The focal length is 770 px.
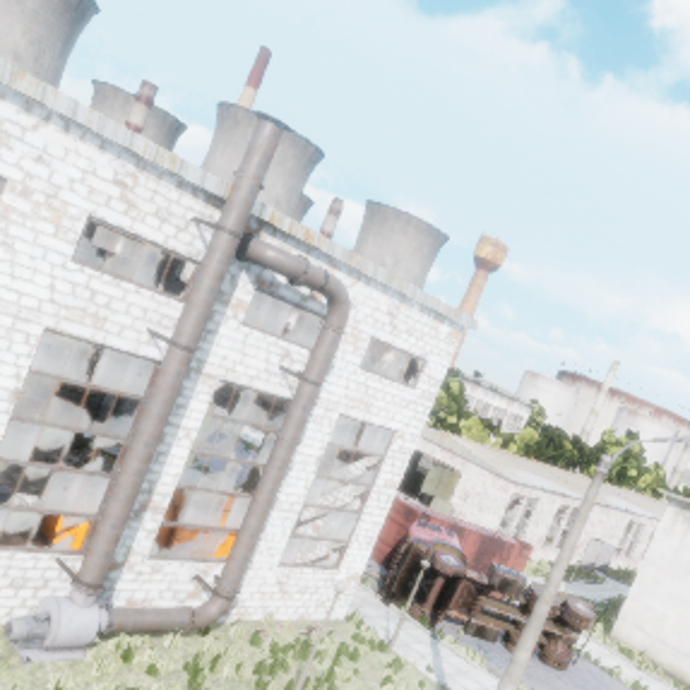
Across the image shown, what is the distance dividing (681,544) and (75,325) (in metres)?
30.0

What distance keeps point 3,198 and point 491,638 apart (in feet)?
76.2

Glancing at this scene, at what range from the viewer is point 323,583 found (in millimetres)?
25114

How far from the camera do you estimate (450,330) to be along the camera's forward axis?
84.3 ft

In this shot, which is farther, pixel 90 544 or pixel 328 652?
pixel 328 652

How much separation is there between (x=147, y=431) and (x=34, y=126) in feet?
21.4

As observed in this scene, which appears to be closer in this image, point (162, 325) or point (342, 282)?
point (162, 325)

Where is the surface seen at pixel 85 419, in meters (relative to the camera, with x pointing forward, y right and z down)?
(38.81, -12.10, 3.84)

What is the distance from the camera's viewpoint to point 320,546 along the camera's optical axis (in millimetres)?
27530

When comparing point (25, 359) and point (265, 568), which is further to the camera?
point (265, 568)

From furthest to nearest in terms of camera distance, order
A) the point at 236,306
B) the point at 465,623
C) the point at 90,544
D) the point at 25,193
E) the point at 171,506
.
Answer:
the point at 465,623, the point at 171,506, the point at 236,306, the point at 90,544, the point at 25,193

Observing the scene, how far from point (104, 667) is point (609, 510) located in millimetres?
44804

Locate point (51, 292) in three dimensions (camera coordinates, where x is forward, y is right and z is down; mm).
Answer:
(17206, -5915, -960)

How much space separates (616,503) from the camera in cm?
5645

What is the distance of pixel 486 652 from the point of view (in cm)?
2809

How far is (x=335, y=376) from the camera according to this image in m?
22.9

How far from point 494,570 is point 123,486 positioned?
16539 millimetres

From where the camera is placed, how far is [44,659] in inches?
689

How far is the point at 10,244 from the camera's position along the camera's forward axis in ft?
54.1

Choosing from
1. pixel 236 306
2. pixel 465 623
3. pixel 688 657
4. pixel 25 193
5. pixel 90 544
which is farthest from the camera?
pixel 688 657

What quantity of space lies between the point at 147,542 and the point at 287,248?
8.37 meters

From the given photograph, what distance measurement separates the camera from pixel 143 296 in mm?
18500

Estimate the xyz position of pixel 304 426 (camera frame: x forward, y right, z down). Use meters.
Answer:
(20.99, -0.98, 2.31)
